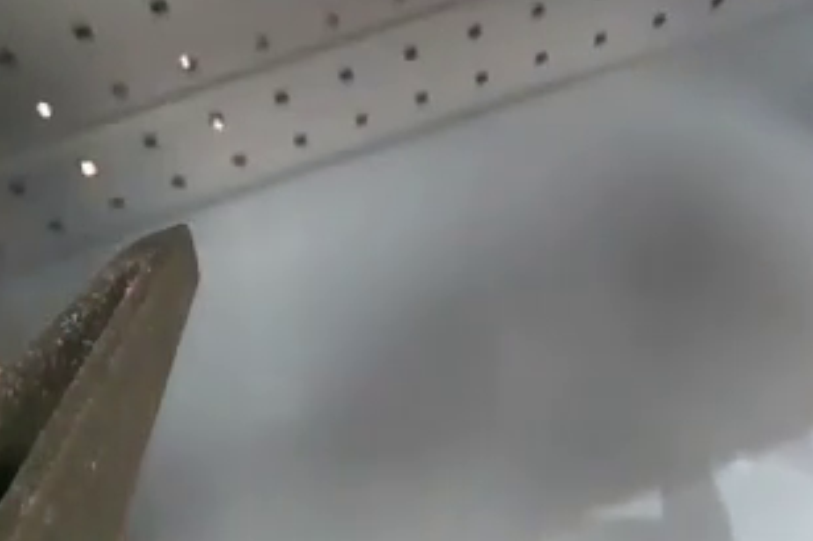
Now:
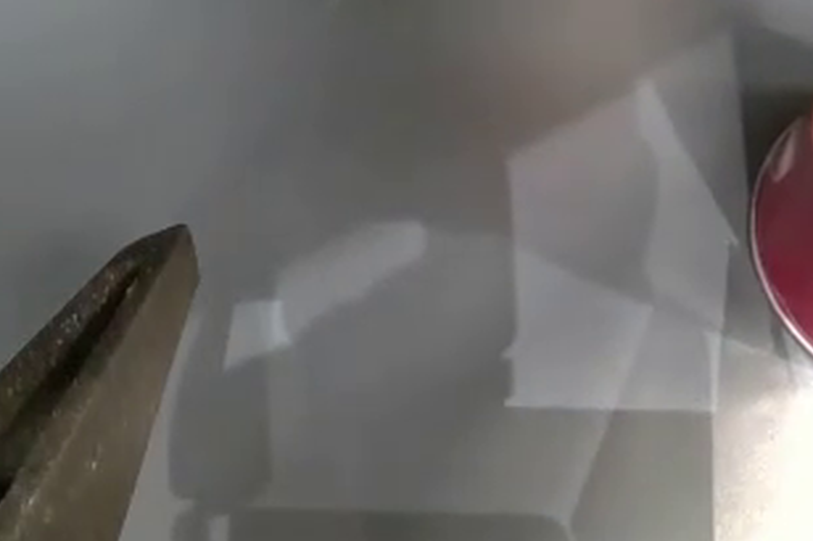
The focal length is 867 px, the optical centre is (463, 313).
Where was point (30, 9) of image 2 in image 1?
[600, 253]
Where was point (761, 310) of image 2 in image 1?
out of view
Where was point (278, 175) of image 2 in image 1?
[765, 382]
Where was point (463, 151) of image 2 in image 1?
out of view
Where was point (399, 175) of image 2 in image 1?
out of view
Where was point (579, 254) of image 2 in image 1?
out of view
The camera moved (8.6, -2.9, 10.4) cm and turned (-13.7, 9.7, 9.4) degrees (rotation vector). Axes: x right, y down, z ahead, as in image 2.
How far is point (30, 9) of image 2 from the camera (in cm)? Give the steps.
Match in image 1: (600, 253)
Lens distortion: small
Without the rotation = (600, 253) rotated by (13.7, -9.7, -9.4) degrees = (426, 29)
Parallax in x = 426 - 30 = 396 px
Pixels from centre = 426 - 463 = -37 px
Depth = (focal length * move right - pixels from centre * move ahead) / parallax = (867 * 8.6 - (-37) * 10.4) / 396 = (7456.2 - (-384.8)) / 396 = 7841 / 396 = 19.8 cm
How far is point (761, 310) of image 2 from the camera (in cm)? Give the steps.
Match in image 1: out of view, so can't triangulate
Depth: about 17.5 cm
